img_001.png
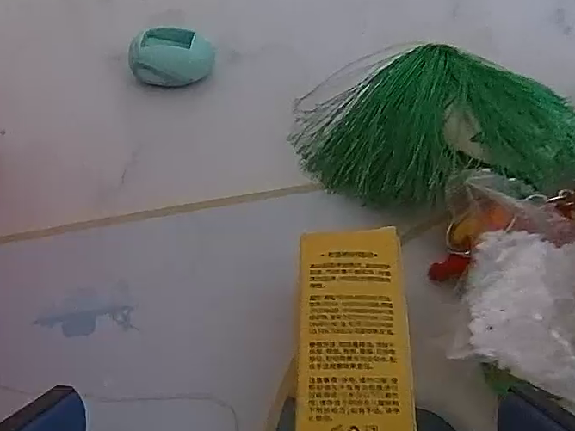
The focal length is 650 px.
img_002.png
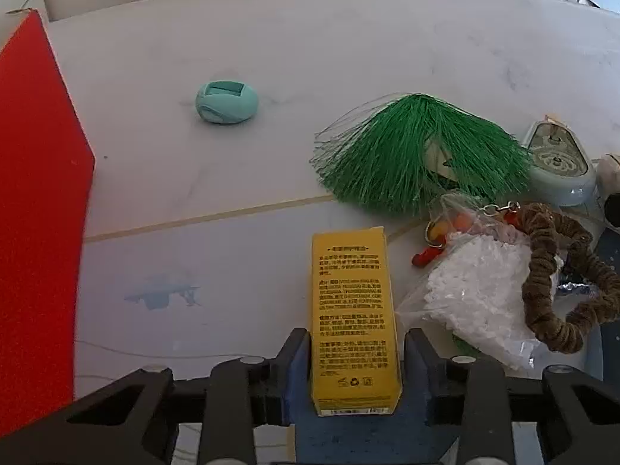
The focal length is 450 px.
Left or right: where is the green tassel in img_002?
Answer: Right.
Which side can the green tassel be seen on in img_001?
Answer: Right.
